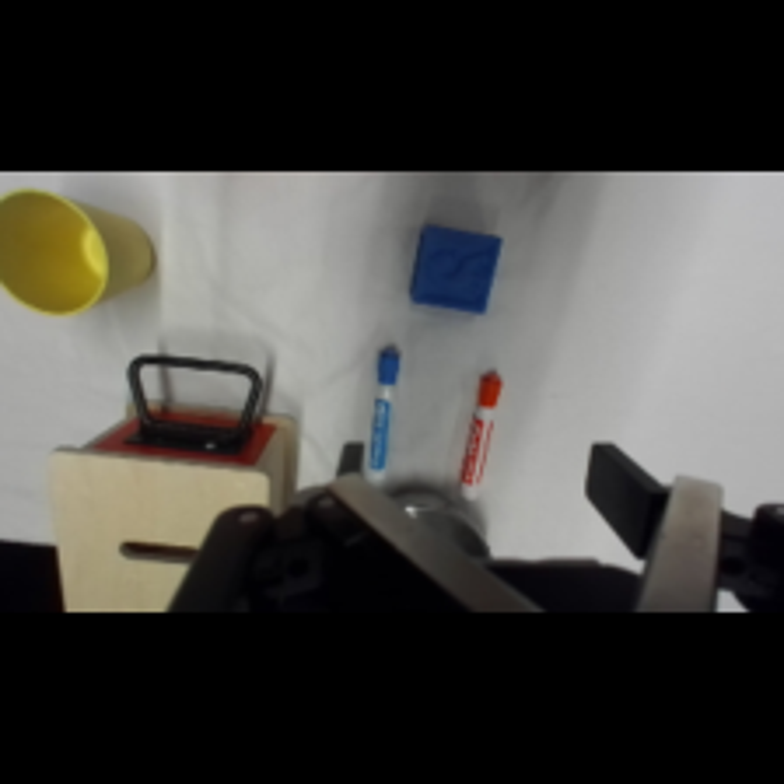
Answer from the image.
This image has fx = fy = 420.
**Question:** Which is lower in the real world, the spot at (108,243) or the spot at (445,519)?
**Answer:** It's the spot at (445,519).

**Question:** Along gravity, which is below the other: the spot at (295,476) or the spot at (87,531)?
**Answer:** It's the spot at (295,476).

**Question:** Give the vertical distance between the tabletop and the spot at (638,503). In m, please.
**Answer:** It's 0.260 m up.

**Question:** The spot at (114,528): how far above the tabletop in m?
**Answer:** Its height is 0.106 m.

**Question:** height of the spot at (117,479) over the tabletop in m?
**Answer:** It's 0.106 m up.

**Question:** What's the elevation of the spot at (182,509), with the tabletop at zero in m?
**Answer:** Its height is 0.105 m.

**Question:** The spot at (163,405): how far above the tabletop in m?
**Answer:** It's 0.000 m up.

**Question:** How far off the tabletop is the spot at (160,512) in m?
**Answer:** Its height is 0.106 m.

